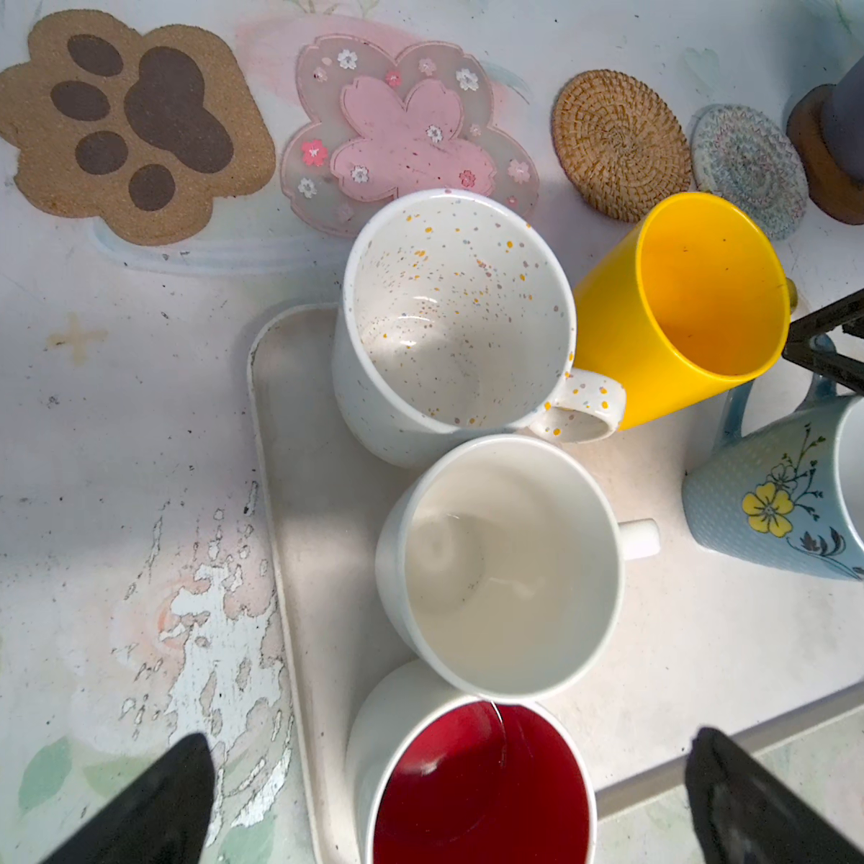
1. Which way should the end effector shift to line up with the red-lined mug @ (478, 786), left or right?
right
2. Which way should the end effector shift to line up with the light blue mug @ (824, 502), left or right?
right
3. What is the Euclidean distance from the gripper fingertips to the speckled cream mug @ (456, 322) in m?
approx. 0.201m
4. Would the gripper still be short of the red-lined mug @ (478, 786) after advancing 0.18m in the direction it points? Yes or no?
no
5. how far forward along the tool axis is the light blue mug @ (824, 502) relative to the finger tips
[m]
approx. 0.112m
